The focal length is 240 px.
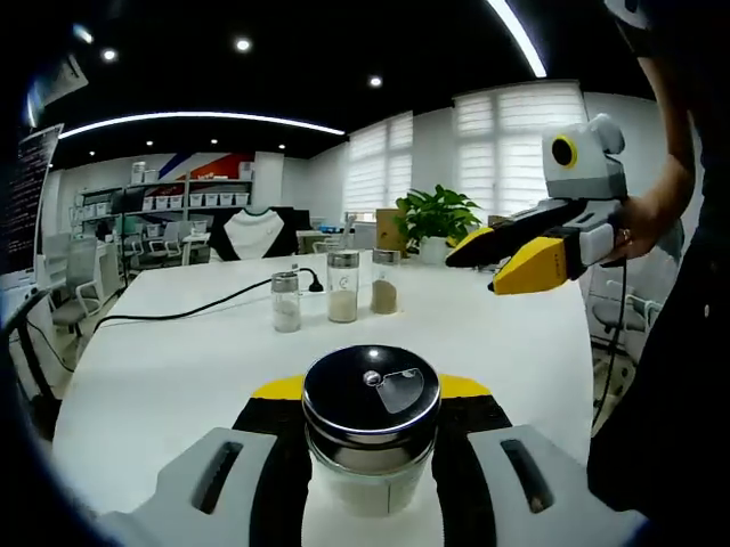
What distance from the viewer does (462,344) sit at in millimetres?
341

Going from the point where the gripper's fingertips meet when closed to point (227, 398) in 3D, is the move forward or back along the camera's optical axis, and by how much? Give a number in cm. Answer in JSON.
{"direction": "forward", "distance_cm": 6.2}

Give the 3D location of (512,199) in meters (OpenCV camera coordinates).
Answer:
(1.495, -0.763, 2.179)

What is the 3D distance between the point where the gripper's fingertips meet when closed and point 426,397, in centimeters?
5.9

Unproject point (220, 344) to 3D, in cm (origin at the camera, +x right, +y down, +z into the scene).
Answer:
(-22.1, 10.7, 28.5)

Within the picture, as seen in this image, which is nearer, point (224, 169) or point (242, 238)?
point (242, 238)

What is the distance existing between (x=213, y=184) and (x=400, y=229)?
4851 mm

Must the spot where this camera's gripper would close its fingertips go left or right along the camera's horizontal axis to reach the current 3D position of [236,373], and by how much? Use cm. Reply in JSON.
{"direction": "left", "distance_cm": 15.9}

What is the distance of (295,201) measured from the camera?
531.5 cm

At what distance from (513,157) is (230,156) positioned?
5295 millimetres

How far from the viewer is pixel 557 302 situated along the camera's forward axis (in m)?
0.55

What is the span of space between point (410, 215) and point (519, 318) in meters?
0.74

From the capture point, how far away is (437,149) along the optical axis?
2.80 meters

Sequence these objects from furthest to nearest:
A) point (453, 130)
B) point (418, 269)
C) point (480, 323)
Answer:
point (453, 130)
point (418, 269)
point (480, 323)

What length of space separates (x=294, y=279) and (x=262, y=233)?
0.92 meters

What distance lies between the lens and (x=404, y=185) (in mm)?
3330

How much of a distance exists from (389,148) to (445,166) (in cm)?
115.3

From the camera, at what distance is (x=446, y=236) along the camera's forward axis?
1021 millimetres

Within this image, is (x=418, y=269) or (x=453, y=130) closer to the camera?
(x=418, y=269)

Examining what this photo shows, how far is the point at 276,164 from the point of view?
4821mm

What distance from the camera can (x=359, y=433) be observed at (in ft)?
0.19

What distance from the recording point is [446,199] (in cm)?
102.1

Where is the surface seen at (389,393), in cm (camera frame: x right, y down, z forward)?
(0.5, 4.1, 7.3)

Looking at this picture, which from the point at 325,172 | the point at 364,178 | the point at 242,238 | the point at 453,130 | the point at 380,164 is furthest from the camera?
the point at 325,172

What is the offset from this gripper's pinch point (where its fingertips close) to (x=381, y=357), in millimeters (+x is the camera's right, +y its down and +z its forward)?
(6, -17, -36)

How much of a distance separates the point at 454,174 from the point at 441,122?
80.5cm

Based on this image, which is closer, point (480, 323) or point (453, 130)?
point (480, 323)
